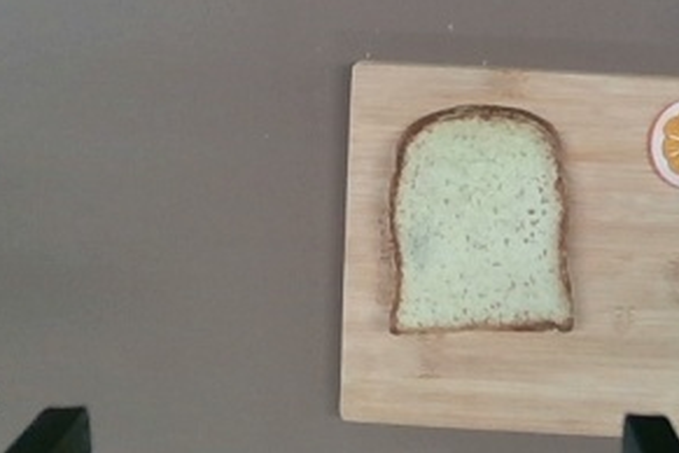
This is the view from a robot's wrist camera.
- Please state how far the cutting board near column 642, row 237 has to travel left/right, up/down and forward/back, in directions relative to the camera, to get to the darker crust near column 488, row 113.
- 3.9 inches left, then 3.1 inches up, then 0.5 inches back
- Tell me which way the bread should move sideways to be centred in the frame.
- left
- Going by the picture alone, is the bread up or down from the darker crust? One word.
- down
